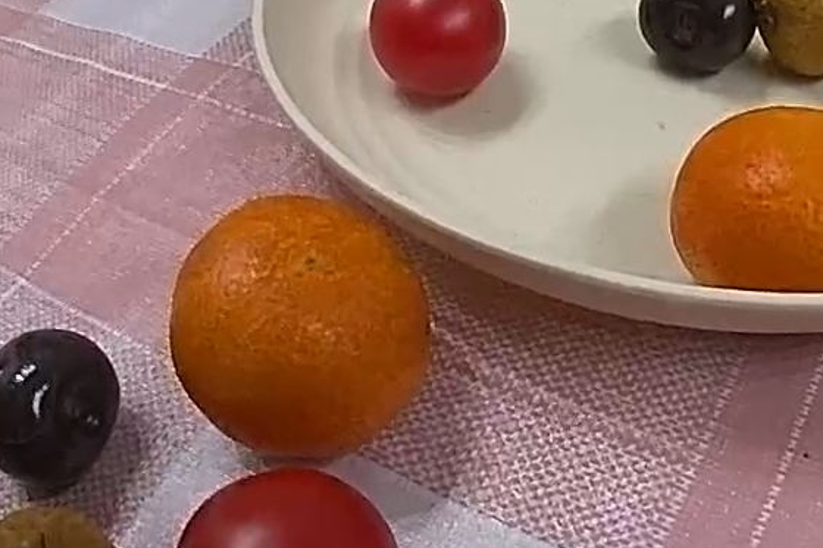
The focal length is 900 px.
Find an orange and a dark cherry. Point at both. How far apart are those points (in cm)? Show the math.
Orange: at (294, 312), depth ~ 11.9 cm
Dark cherry: at (49, 391), depth ~ 12.5 cm
Offset across the image ~ 4.5 cm
Depth offset = 12.5 - 11.9 = 0.6 cm
Total distance = sqrt(offset across the image**2 + depth offset**2) = sqrt(4.5**2 + 0.6**2) = 4.5 cm
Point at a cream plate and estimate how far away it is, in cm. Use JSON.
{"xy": [540, 179], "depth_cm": 17.5}
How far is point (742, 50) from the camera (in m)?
0.188
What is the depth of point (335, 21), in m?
0.197
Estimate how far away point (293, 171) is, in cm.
18.1
